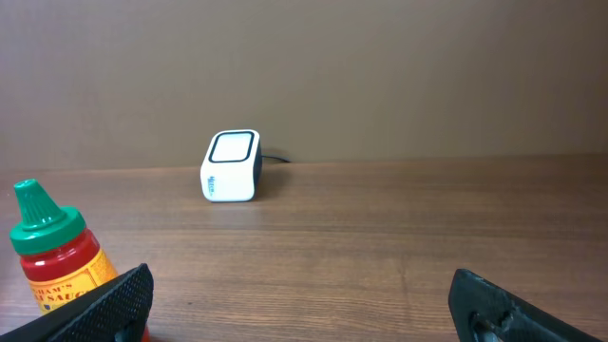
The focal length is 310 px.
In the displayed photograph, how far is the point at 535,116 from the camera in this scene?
1.805ft

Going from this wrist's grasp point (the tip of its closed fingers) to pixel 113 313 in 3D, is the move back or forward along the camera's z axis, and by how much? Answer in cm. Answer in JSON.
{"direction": "back", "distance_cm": 1.9}

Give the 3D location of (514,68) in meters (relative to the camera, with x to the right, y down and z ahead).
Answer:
(0.364, -0.173, 0.520)

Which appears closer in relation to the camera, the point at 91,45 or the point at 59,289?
the point at 59,289

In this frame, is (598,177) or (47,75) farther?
(47,75)

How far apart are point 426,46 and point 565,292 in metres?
0.399

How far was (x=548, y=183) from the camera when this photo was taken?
48.6cm

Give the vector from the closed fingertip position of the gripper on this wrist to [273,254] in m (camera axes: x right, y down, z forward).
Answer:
(-0.035, 0.071, 0.294)

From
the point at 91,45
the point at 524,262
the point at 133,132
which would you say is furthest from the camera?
the point at 133,132

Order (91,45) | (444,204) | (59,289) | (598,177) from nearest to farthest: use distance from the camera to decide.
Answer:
1. (59,289)
2. (444,204)
3. (598,177)
4. (91,45)

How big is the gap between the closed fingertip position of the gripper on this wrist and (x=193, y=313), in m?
0.271

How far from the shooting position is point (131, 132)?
65.2 cm

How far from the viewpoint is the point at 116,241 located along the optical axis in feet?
1.443

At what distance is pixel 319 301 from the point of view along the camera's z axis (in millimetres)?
317

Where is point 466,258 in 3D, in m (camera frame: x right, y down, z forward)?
(0.192, 0.103, 0.354)

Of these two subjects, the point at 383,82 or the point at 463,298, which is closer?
the point at 463,298

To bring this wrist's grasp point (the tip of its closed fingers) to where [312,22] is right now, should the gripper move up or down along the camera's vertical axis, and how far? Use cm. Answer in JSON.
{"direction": "up", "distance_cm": 28.6}

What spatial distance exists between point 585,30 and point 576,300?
438 mm

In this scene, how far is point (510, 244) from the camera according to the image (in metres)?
0.369

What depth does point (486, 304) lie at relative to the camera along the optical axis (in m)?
0.076

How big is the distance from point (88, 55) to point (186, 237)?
431mm

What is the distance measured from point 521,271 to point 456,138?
31.0cm

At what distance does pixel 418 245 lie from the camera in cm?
38.2

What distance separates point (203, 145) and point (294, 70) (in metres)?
0.248

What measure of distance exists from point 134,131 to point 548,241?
0.731 metres

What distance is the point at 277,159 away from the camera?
0.644 metres

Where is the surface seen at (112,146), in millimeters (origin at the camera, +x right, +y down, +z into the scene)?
(-415, -51, 673)
